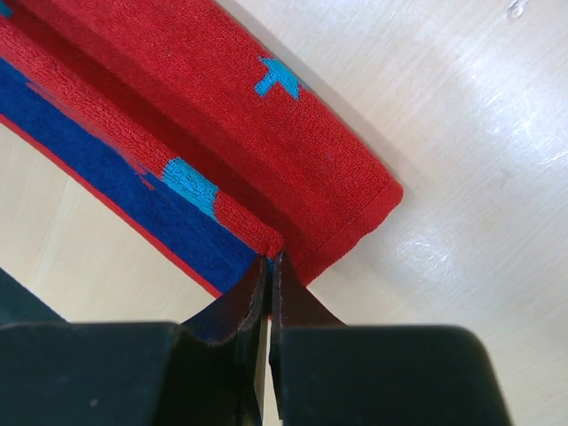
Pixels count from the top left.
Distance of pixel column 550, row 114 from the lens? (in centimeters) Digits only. 13.8
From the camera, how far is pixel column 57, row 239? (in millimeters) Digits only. 243
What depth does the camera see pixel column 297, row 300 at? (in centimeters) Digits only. 9.3
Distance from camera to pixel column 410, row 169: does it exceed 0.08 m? yes
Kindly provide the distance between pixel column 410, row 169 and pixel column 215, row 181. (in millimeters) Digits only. 93
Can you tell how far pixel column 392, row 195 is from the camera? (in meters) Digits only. 0.159
